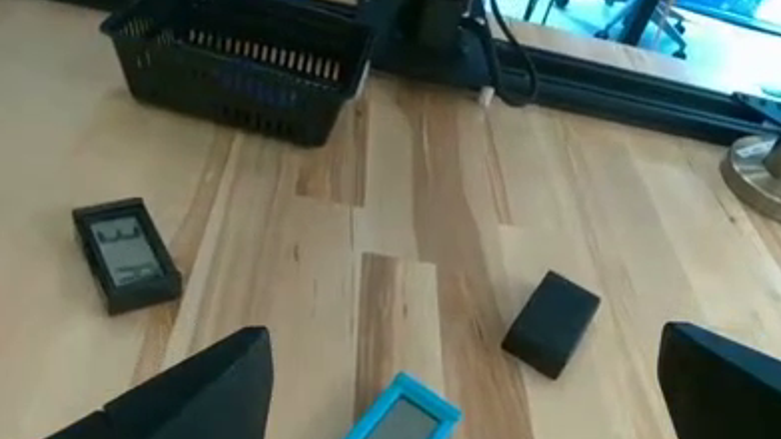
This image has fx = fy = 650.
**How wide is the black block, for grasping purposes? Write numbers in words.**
Three centimetres.

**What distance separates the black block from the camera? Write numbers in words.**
Thirty-five centimetres.

